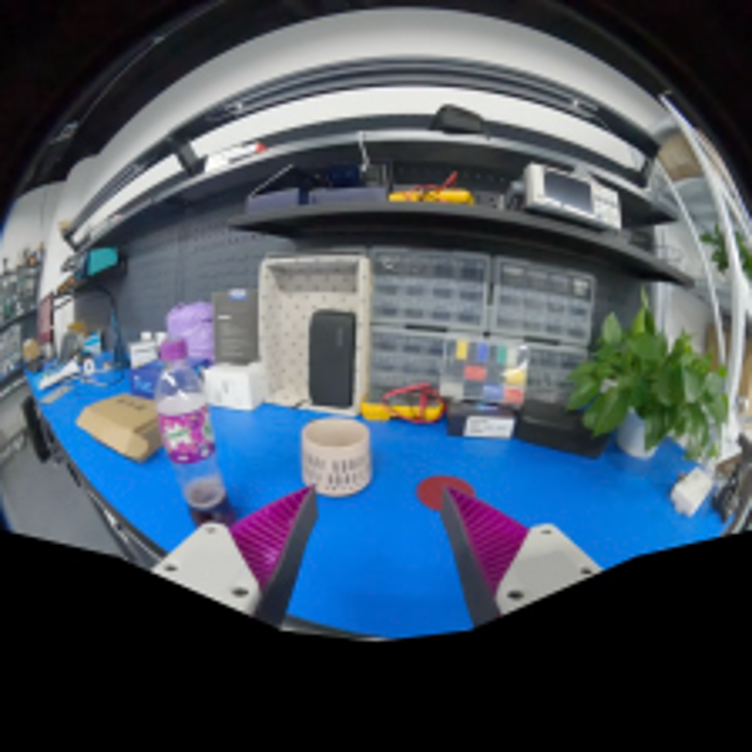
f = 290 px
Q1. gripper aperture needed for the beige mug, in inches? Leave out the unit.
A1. 3.5

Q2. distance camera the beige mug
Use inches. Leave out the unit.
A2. 14.1

